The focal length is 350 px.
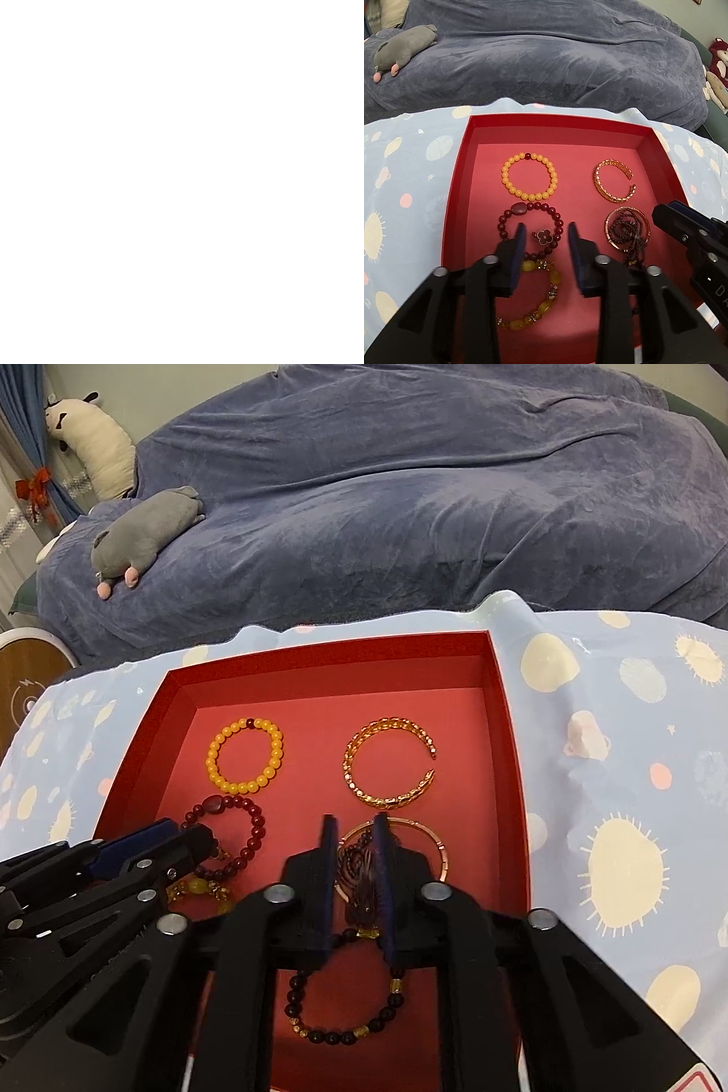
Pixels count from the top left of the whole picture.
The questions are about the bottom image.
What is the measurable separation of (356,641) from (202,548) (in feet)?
2.503

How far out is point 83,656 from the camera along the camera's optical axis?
2.940ft

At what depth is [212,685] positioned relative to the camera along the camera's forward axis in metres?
0.252

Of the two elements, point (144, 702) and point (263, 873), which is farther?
point (144, 702)

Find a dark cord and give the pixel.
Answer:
(360, 868)

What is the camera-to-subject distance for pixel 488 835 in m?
0.169

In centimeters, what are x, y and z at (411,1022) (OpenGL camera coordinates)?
(2.4, -13.8, -11.9)

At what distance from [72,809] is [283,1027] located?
28.0cm

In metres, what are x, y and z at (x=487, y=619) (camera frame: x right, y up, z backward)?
(0.101, 0.089, -0.262)

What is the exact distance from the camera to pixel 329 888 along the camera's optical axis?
3.18 inches

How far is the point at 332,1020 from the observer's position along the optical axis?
0.409 ft

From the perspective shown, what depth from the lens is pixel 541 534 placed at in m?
0.540

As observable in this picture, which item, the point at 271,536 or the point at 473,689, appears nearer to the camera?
the point at 473,689

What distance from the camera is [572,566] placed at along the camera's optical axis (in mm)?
563

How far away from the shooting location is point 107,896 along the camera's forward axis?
3.07 inches

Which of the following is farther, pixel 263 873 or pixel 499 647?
pixel 499 647

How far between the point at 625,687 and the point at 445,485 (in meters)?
0.662

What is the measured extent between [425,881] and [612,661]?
0.804 feet
